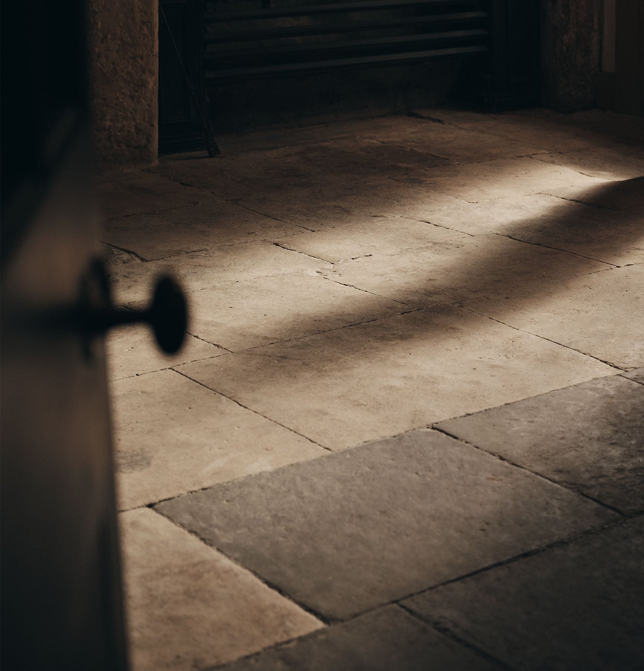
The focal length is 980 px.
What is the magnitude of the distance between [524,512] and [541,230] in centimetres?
336

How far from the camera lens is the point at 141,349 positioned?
4.27 meters

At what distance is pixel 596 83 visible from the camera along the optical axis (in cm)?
951

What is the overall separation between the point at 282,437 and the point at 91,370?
2.32 metres

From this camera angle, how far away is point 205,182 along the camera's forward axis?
23.2 ft

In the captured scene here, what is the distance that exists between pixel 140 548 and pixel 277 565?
40 centimetres

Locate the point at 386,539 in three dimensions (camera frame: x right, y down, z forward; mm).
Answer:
(184, 581, 2785)

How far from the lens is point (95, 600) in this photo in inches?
47.1

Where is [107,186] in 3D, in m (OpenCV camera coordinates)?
(-1.54, -1.06, 6.98)

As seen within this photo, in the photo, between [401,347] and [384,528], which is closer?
[384,528]

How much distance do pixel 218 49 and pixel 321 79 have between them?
1.09 m

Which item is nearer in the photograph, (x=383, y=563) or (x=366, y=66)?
(x=383, y=563)

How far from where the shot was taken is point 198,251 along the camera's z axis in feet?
18.4

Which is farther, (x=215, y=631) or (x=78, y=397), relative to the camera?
(x=215, y=631)

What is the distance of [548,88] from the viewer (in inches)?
375

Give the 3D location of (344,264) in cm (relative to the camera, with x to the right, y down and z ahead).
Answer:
(12, -39, 537)

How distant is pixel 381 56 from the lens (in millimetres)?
8969

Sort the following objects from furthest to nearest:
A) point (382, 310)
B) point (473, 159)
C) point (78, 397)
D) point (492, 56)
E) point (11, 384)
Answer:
point (492, 56) > point (473, 159) > point (382, 310) > point (78, 397) > point (11, 384)

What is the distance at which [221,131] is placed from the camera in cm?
844

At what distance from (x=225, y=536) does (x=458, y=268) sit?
285 cm

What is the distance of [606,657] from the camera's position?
7.48 ft

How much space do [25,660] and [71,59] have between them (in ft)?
1.95

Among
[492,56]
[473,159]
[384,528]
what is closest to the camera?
[384,528]
